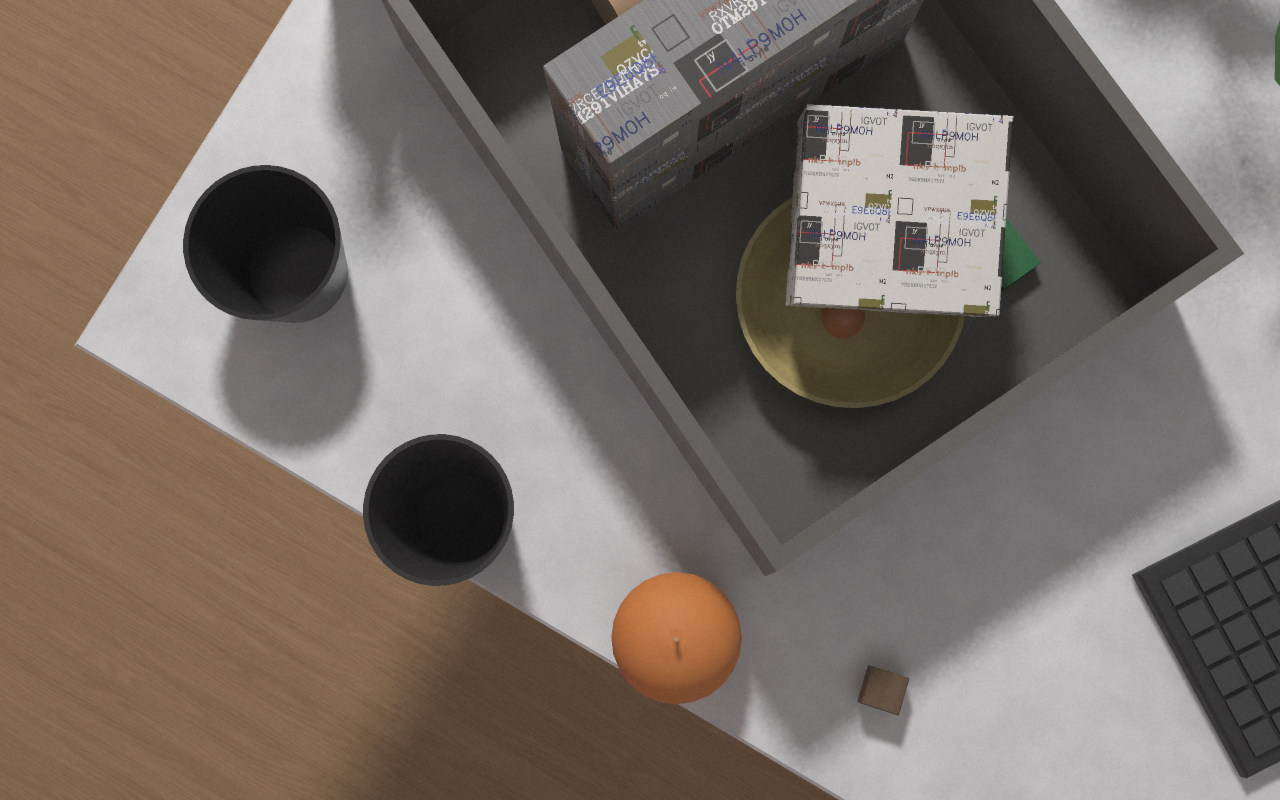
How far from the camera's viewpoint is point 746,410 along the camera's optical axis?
938 mm

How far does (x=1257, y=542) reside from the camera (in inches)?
35.65

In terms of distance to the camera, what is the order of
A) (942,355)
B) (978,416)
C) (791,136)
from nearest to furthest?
(978,416)
(942,355)
(791,136)

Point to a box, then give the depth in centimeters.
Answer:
(899, 211), 83.2 centimeters

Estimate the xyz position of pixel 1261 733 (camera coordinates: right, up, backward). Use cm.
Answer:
(35.6, -19.1, -89.1)

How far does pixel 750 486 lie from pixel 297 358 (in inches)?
11.31

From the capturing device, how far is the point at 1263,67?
96.0 cm

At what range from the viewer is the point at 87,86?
164.9 cm

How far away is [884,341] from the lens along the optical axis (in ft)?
3.075

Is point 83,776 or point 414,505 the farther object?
point 83,776

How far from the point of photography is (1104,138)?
0.869m

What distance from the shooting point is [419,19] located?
2.801 ft

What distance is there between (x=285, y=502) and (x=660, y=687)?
81.4cm

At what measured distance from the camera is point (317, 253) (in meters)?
0.957

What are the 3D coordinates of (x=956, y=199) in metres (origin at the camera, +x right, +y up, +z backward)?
(0.169, 0.107, -0.831)

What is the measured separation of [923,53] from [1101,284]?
0.179 metres

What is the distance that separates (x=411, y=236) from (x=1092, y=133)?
1.339 feet

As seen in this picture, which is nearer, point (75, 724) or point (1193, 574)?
point (1193, 574)
